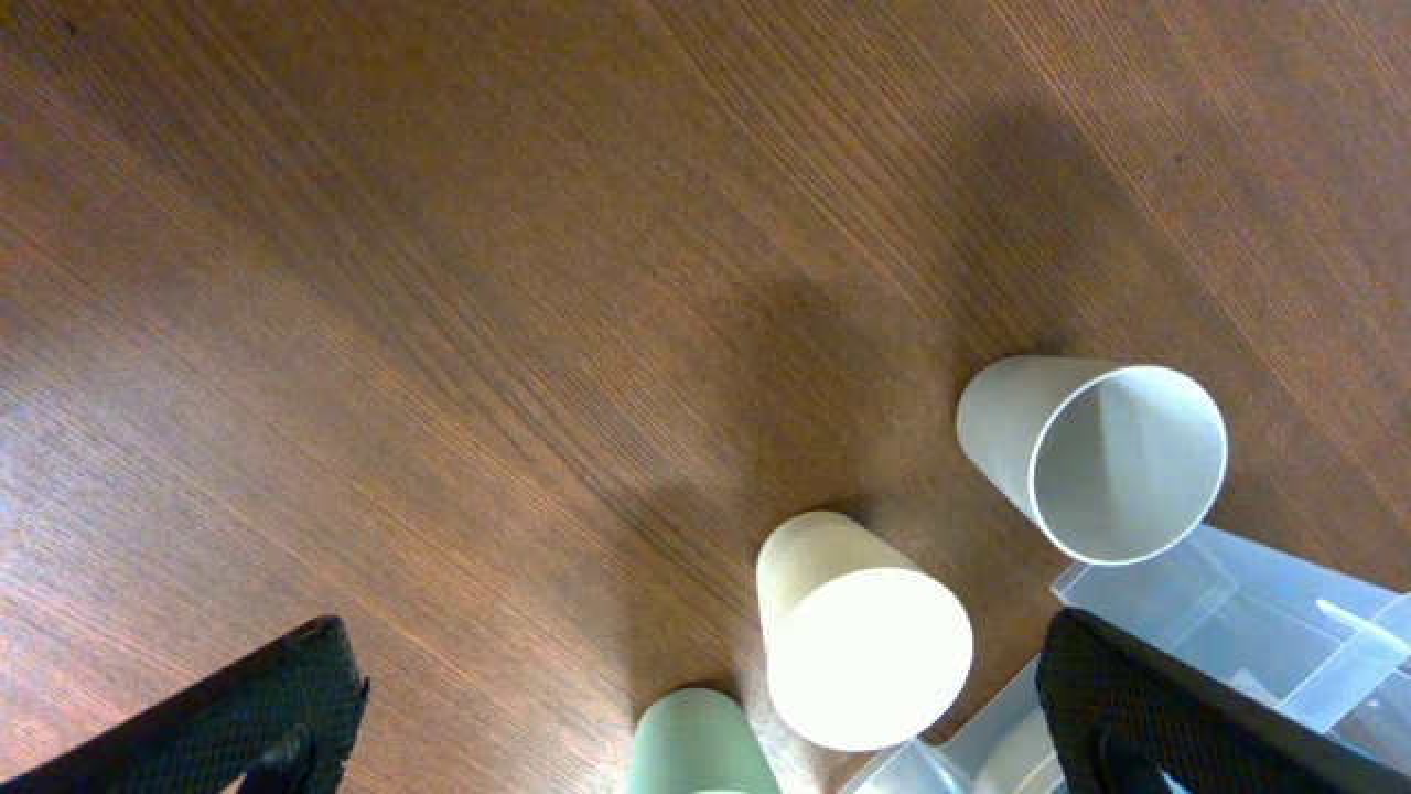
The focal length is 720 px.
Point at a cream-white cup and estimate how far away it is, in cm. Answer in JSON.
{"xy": [1094, 440], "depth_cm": 32.0}
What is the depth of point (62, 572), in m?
0.306
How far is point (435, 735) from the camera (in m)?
0.344
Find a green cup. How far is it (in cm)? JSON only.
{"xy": [697, 753], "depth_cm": 29.6}
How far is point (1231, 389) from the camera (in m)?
0.351
